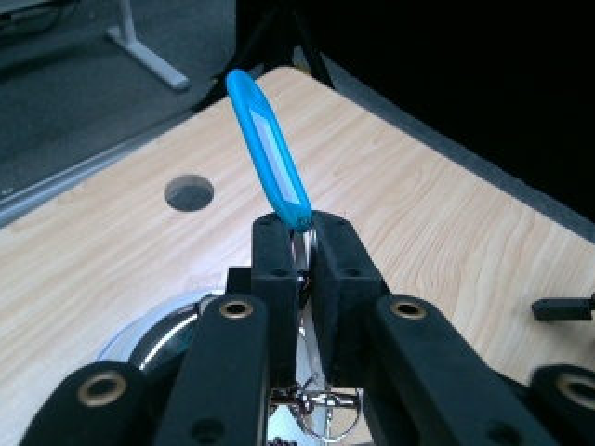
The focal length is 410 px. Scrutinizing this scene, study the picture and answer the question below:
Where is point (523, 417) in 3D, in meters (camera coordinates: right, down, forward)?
(0.027, 0.023, 0.051)

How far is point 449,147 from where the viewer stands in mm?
1487

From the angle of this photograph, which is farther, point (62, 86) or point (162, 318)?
point (62, 86)

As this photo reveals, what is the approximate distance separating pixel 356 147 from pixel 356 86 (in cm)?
127.5

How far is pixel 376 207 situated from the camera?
0.426 m

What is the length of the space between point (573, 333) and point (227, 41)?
67.15 inches

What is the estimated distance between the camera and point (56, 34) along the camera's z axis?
156.6 centimetres

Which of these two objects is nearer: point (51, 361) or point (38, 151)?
point (51, 361)

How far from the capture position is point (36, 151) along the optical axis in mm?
1201

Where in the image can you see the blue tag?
(268,151)

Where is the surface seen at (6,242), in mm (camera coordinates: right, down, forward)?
(-260, 17, 335)

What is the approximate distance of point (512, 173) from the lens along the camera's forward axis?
1431mm

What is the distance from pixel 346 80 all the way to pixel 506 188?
28.49 inches

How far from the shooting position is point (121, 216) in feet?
1.215

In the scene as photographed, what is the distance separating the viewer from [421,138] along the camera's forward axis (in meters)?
1.499

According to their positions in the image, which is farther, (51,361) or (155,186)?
(155,186)

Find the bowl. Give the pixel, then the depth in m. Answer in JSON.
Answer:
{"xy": [153, 339], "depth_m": 0.196}

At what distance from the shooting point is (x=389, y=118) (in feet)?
5.096

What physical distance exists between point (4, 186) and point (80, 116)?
1.175ft
